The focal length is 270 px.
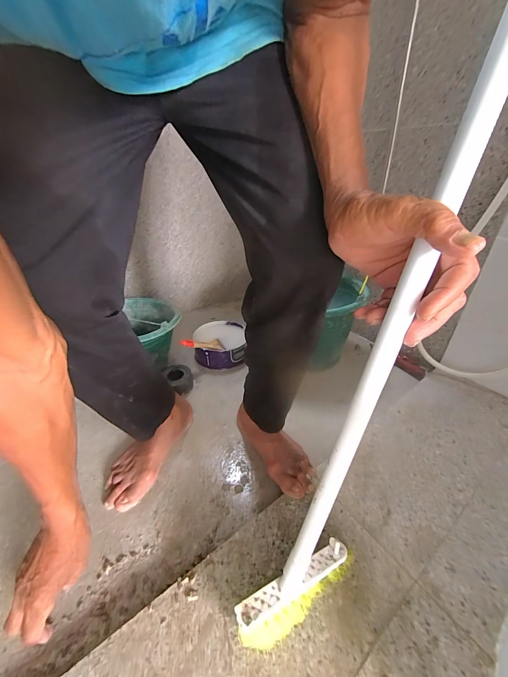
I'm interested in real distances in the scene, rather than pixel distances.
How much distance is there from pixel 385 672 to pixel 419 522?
0.195 meters

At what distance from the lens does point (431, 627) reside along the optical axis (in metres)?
0.341

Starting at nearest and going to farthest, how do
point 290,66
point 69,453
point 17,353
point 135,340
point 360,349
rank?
point 17,353, point 290,66, point 69,453, point 135,340, point 360,349

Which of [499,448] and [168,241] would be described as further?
[168,241]

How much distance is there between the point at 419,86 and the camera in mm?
585

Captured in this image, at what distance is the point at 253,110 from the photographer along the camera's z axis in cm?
29.2

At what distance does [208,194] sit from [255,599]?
1055 mm

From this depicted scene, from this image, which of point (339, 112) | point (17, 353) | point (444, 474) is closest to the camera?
point (17, 353)

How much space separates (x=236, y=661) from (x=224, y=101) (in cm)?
64.2

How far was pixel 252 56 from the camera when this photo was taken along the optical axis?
0.932ft

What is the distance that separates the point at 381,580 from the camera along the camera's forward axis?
0.382m

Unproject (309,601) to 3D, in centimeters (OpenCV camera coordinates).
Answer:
(7.1, 34.1, 35.3)

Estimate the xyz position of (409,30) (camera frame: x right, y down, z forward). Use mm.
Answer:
(319, -632, 560)

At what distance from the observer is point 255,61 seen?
285 millimetres

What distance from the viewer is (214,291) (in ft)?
3.809

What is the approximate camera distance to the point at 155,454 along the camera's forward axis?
1.748 feet

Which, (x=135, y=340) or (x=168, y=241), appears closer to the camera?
(x=135, y=340)

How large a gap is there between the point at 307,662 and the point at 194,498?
266 millimetres

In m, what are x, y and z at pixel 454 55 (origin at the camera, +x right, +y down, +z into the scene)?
(0.389, -0.550, 0.529)

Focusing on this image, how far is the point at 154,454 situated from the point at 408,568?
45.1cm

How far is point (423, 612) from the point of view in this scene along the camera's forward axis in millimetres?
352

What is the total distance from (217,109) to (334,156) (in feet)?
0.493

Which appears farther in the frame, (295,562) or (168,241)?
(168,241)
